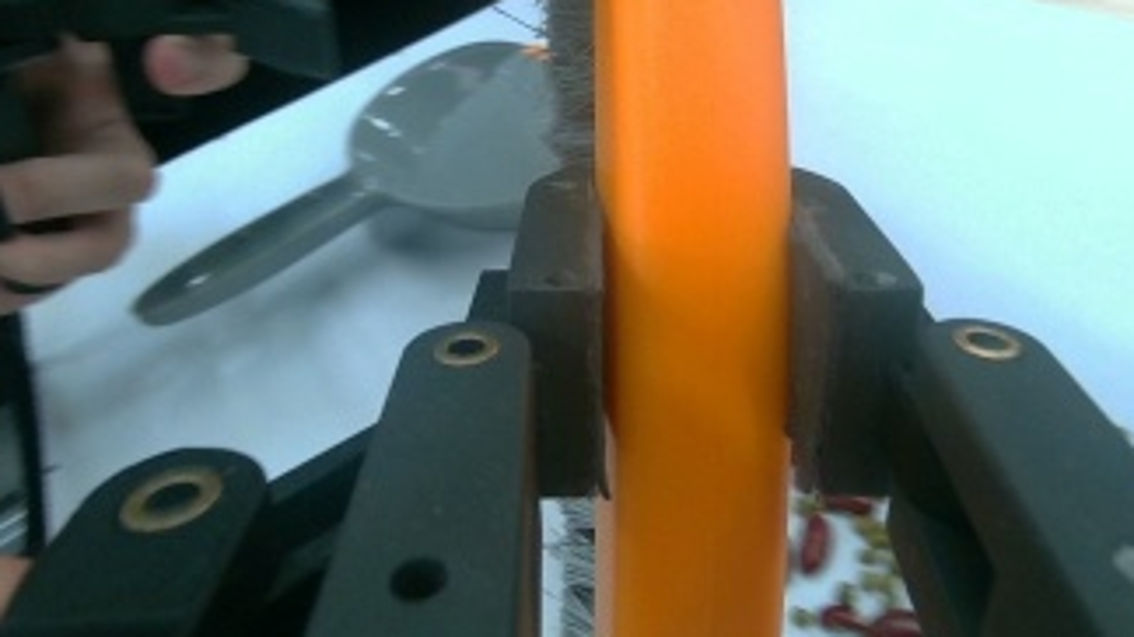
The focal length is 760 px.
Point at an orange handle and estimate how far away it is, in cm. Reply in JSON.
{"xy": [691, 61], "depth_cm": 7.8}
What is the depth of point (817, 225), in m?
0.09
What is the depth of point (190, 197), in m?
0.42
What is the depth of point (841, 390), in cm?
7.7
